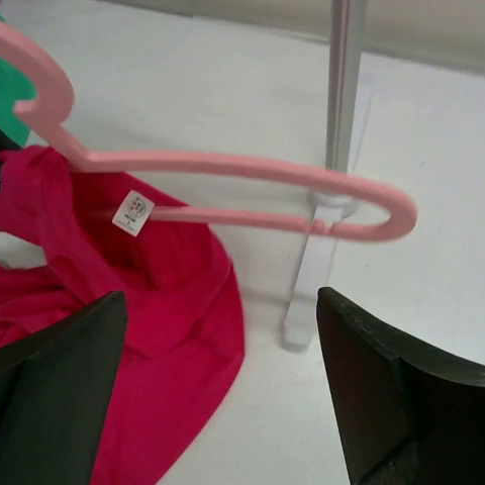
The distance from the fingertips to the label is 18.6 cm.
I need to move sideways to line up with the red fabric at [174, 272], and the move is 5.6 cm to the left.
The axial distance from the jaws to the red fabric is 15.9 cm.
